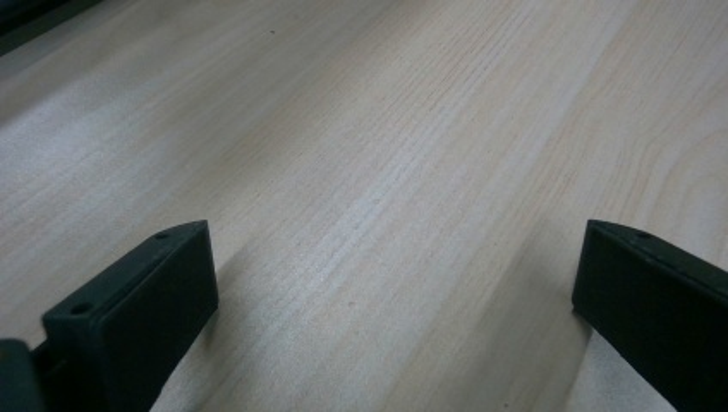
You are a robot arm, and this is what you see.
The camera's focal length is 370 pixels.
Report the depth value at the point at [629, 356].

around 7.5cm

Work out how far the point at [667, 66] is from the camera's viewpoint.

around 15.3cm

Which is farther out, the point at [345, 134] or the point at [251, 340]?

the point at [345, 134]

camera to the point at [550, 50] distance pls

around 15.7cm

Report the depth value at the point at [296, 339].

around 10.2cm

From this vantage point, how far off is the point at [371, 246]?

around 11.5cm

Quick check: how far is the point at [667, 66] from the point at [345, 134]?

around 13.7cm

